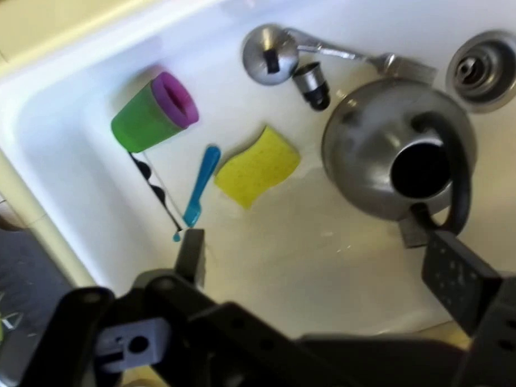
[request] How broad is the green cup? A rough figure will do. Reply in plain English.
[reply] It's about 0.06m across.
[request] How far should the jaws open to grab the yellow sponge? A rough figure will do. Reply in plain English.
[reply] About 0.07m across.
[request] So how far away from us is the drain in this picture? A rough figure will do. Reply in plain English.
[reply] Depth: 0.57m.
[request] What distance separates the dish rack from the camera? A rough figure will do. Reply in plain English.
[reply] The camera is 0.45m from the dish rack.
